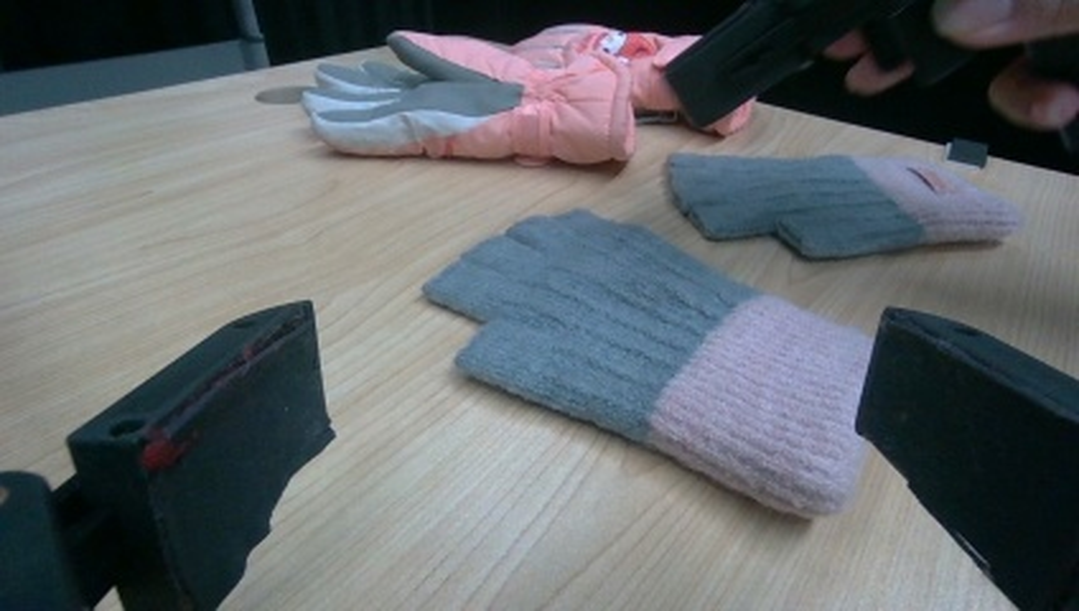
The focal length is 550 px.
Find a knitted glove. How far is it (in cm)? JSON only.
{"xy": [848, 207], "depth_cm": 27.3}
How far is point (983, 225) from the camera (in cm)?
26.5
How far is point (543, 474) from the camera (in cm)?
15.3
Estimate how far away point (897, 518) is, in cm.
14.6
